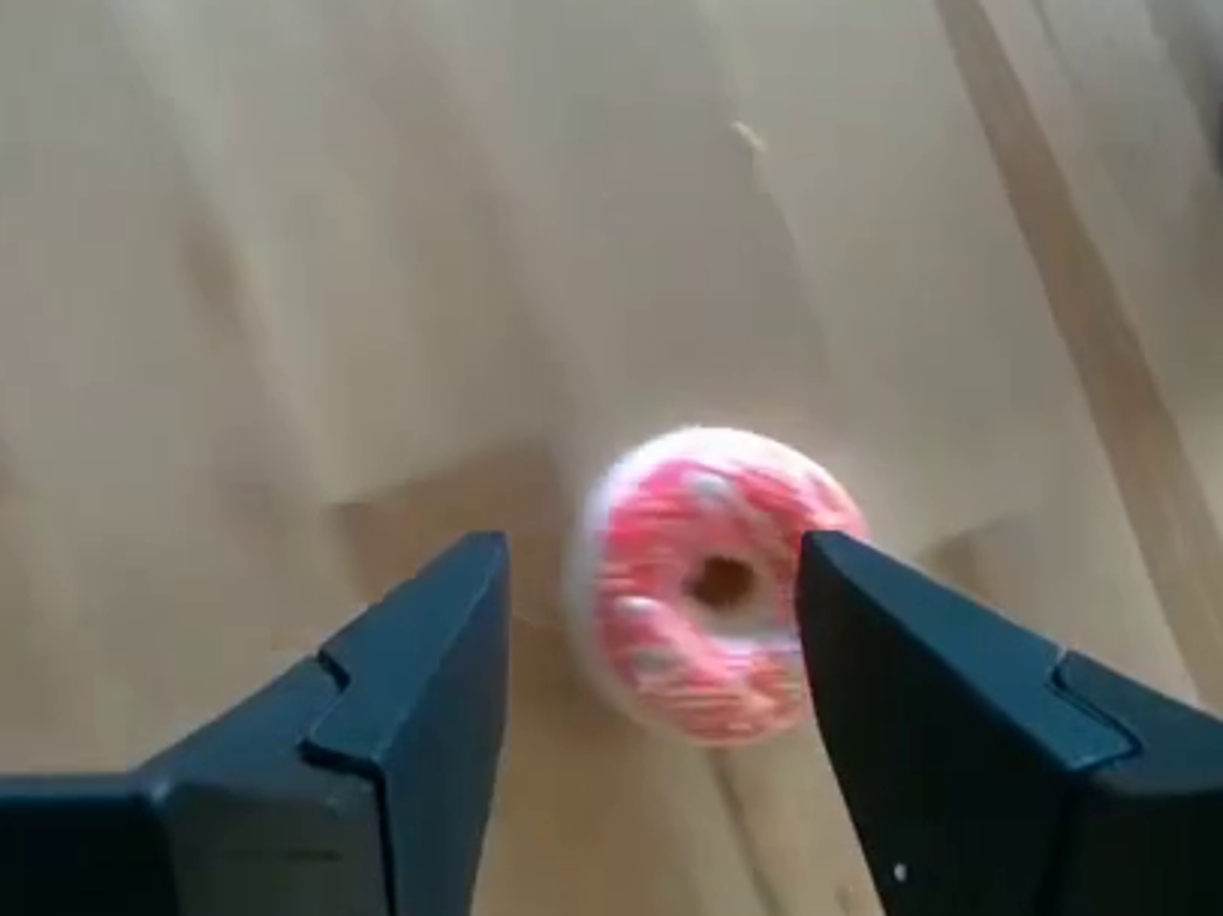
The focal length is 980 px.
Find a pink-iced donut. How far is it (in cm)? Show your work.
Position in the image: (703, 507)
Edge pixels: (659, 727), (752, 434)
Apparent span = sqrt((752 - 659)^2 + (727 - 434)^2) = 307 px
Real span ≈ 4.6 cm
Distance = focal length * real span / apparent span = 980 * 4.6 / 307 = 14.7 cm
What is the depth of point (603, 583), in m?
0.143
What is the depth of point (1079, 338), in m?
0.180
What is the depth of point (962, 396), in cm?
17.5
